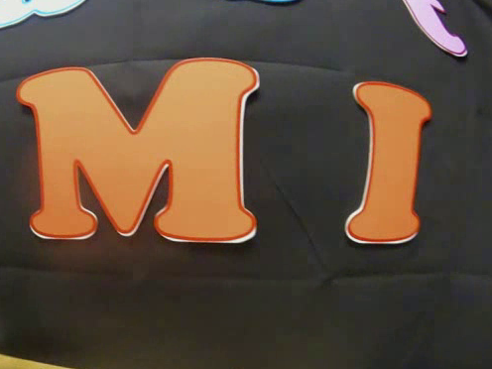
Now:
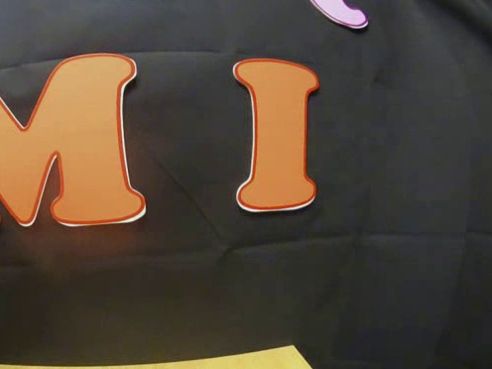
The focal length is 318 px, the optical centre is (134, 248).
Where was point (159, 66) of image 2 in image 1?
[276, 79]
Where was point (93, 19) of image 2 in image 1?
[207, 20]
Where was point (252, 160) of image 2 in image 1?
[366, 188]
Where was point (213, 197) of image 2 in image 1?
[323, 224]
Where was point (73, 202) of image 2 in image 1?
[180, 216]
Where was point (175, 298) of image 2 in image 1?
[266, 322]
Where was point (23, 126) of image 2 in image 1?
[133, 128]
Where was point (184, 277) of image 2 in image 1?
[281, 302]
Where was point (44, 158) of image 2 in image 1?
[153, 165]
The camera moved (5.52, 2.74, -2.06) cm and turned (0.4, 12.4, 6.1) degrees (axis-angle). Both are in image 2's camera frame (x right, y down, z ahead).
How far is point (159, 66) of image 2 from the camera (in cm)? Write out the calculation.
Same point in image 1: (276, 79)
Lens distortion: too large to triangulate
Depth ≈ 39.9 cm
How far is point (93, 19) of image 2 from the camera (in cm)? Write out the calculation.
Same point in image 1: (207, 20)
Lens distortion: too large to triangulate
Depth ≈ 36.6 cm
